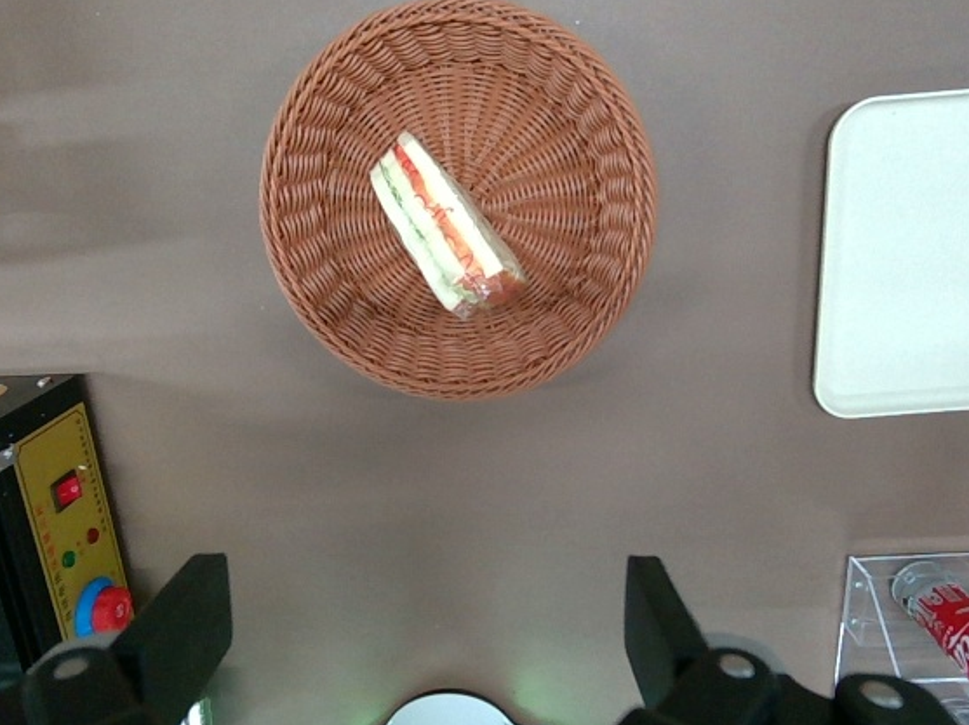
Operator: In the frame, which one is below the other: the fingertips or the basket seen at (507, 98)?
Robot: The fingertips appear below the basket seen at (507, 98) in the frame.
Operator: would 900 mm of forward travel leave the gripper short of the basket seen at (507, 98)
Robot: Nope.
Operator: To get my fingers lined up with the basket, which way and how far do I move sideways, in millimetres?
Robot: With respect to the gripper tips, the lateral displacement of the basket is 33 mm to the right.
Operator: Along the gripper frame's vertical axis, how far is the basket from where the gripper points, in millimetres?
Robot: The end-effector-frame vertical offset from the gripper line to the basket comes out to 183 mm up.
